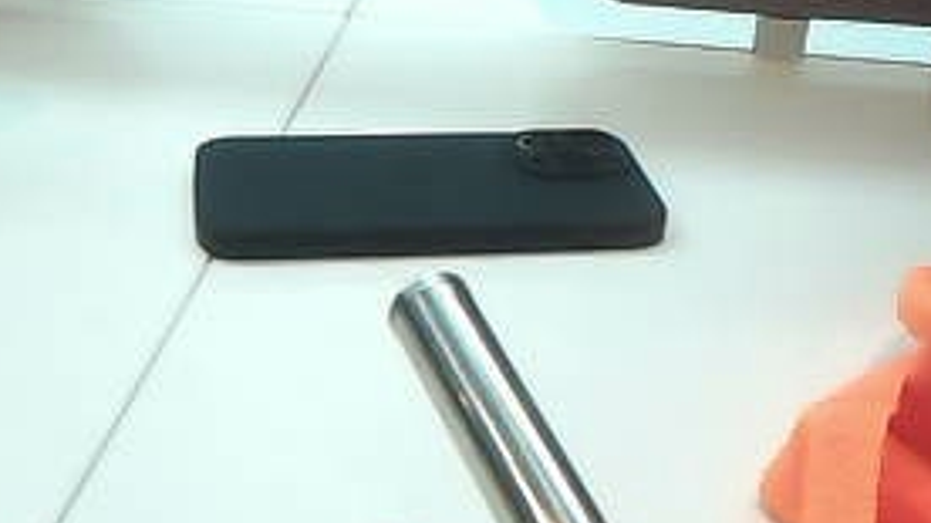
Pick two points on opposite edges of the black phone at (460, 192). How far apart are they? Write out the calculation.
Real span: about 16.0 cm
Edges: (197, 199), (652, 188)
Span in pixels = sqrt((652 - 197)^2 + (199 - 188)^2) = 455 px
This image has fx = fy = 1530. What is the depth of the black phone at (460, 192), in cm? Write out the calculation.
Depth = focal length * real span / span in pixels = 1530 * 16.0 / 455 = 53.8 cm
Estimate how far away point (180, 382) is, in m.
0.44
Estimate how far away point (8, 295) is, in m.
0.48
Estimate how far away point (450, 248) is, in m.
0.51
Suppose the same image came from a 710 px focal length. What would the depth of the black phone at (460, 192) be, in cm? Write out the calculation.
Depth = focal length * real span / span in pixels = 710 * 16.0 / 455 = 25.0 cm
